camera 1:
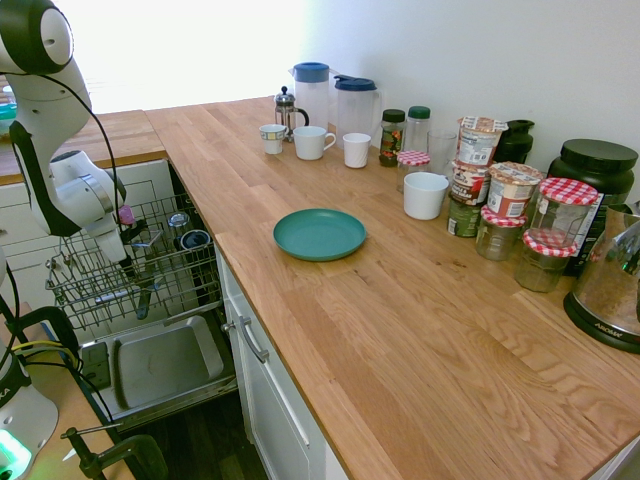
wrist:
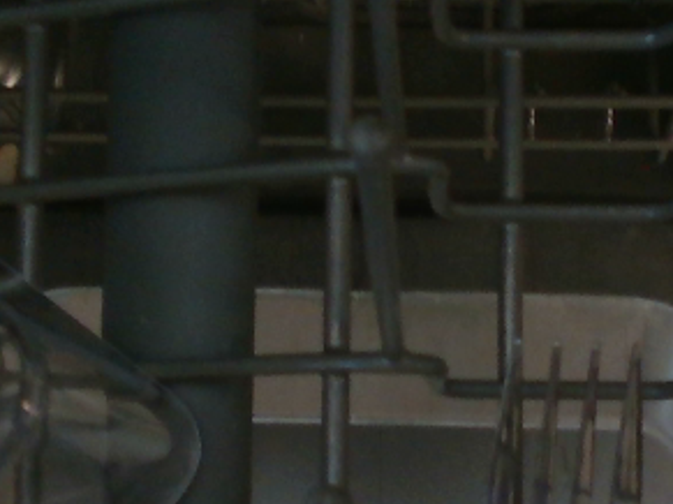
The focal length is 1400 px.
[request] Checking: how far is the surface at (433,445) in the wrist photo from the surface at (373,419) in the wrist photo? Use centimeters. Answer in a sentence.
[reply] My estimate is 3.1 cm.
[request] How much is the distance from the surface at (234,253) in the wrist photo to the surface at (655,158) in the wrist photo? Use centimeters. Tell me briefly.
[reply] Around 41.6 cm.
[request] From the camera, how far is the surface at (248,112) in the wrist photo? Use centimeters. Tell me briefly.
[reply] 24.8 cm.
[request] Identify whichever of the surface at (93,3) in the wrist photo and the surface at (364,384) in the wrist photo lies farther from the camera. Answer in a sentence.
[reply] It's the surface at (364,384) in the wrist photo.
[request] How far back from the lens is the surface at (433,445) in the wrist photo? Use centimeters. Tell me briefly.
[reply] Around 64.8 cm.
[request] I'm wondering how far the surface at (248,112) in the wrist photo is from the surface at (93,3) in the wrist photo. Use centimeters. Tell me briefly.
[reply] About 3.2 cm.
